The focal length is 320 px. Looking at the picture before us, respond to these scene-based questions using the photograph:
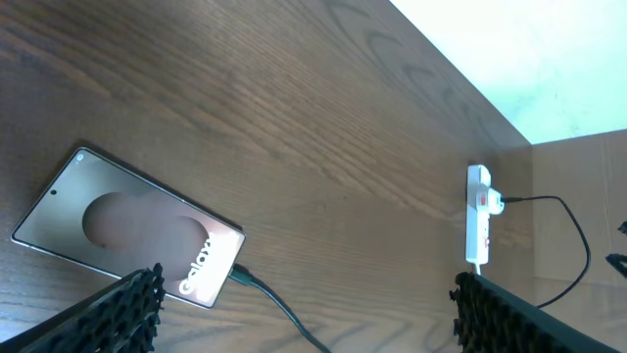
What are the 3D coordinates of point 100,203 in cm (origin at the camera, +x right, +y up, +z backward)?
(-16.9, -2.1, -24.7)

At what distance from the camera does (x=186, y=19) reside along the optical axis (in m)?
0.314

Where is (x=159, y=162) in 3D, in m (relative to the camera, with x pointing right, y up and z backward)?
(-0.141, 0.013, -0.286)

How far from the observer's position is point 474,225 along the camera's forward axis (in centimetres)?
65.6

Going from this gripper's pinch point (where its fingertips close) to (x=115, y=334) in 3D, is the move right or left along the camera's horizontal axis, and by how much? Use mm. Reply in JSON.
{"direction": "left", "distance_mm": 46}

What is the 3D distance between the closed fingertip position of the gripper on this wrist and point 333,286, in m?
0.332

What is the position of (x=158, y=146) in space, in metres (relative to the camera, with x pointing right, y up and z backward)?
(-0.143, 0.028, -0.286)

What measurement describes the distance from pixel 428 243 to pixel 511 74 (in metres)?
0.454

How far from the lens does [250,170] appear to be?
0.346 m

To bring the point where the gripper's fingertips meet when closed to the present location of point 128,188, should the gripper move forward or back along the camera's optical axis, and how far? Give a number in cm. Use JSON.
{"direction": "forward", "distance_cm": 16.5}

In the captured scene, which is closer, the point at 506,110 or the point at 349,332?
the point at 349,332

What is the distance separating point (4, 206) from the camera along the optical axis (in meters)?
0.217

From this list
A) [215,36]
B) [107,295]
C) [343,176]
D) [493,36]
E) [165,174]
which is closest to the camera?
[107,295]

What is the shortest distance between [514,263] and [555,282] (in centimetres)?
16.8

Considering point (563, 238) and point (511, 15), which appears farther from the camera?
point (563, 238)

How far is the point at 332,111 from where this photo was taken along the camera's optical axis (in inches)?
17.25

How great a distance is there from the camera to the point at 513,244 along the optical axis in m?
0.845

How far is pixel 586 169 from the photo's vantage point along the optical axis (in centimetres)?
90.3

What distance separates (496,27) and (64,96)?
0.678 m

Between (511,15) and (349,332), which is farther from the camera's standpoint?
(511,15)

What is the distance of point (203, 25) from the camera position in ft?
1.065

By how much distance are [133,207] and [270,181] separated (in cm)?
14.2

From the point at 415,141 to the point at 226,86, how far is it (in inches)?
14.21

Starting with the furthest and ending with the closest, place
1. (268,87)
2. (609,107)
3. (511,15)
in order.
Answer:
1. (609,107)
2. (511,15)
3. (268,87)

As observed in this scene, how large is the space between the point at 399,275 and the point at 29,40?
0.505 metres

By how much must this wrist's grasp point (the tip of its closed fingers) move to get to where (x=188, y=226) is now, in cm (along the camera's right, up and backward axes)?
(-11.6, -1.1, -19.6)

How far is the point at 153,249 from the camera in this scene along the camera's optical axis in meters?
0.269
